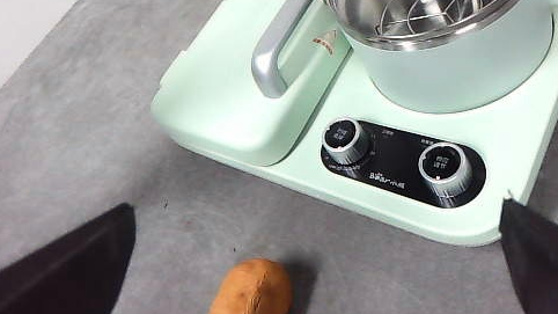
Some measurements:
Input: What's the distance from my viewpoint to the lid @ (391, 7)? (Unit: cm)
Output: 39.7 centimeters
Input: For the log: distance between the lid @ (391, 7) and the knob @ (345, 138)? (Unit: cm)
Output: 10.7 centimeters
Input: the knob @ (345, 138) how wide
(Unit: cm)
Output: 3.6 centimeters
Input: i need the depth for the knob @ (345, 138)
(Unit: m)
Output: 0.407 meters
